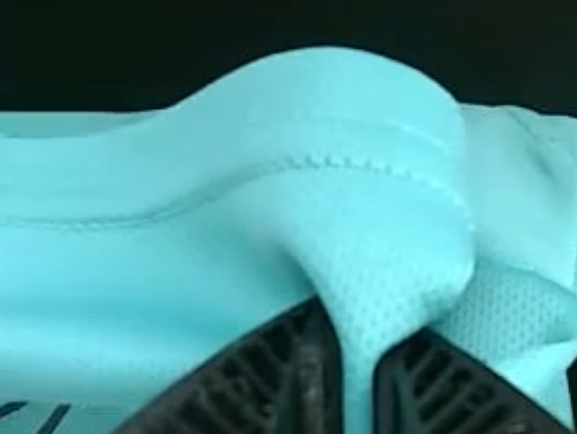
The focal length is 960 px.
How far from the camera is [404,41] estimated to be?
9.66 inches

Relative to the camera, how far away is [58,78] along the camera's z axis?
0.251 metres

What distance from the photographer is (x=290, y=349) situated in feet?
0.411

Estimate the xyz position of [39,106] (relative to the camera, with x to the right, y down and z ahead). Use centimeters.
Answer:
(-6.1, -2.8, 25.1)

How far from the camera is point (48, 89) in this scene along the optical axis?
25.1cm

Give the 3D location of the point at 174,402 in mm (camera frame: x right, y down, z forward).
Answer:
(-12, 21, 112)

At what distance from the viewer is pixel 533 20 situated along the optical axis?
24.3 centimetres

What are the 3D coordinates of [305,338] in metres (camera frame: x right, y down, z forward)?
(0.002, 0.016, 0.126)

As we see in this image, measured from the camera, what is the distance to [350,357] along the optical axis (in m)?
0.129

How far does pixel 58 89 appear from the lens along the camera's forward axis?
0.823ft

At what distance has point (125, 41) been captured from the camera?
9.85 inches

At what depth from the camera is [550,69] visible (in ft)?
0.796
